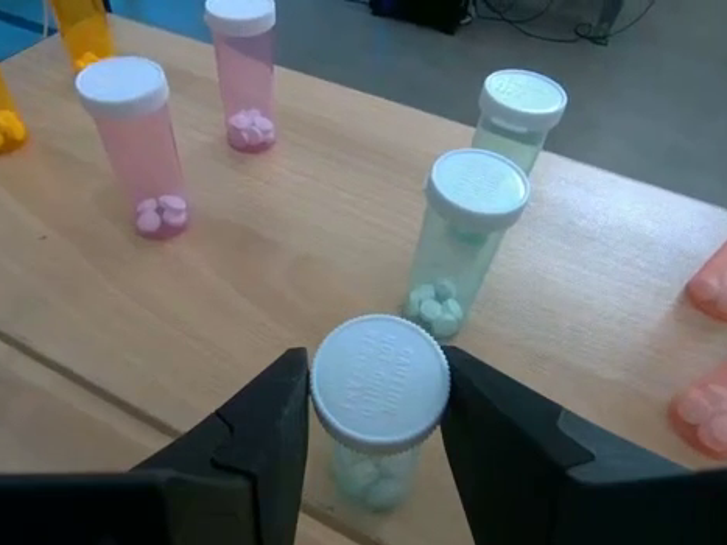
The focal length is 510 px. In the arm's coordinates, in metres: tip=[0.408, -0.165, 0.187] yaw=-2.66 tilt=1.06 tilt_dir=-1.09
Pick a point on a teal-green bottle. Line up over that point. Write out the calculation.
Teal-green bottle: pixel (372, 467)
Where the gripper would land: (381, 366)
Offset right in the image ≈ -0.001 m
Offset up in the image ≈ -0.010 m
Image right, in the arm's axes = (cos(yaw), sin(yaw)) = (cos(-2.66), sin(-2.66)) = (-0.886, -0.463)
Image up, in the arm's axes = (-sin(yaw), cos(yaw)) = (0.463, -0.886)
Move = offset right × image right + offset up × image up = -0.001 × (-0.886, -0.463) + (-0.010) × (0.463, -0.886) = (-0.004, 0.009) m
Goal = tip + move = (0.408, -0.165) + (-0.004, 0.009) = (0.404, -0.156) m
Length of the move = √((-0.004)² + 0.009²) = 0.010 m
Lined up to begin with (within 0.02 m)? 0.010 < 0.02, so yes
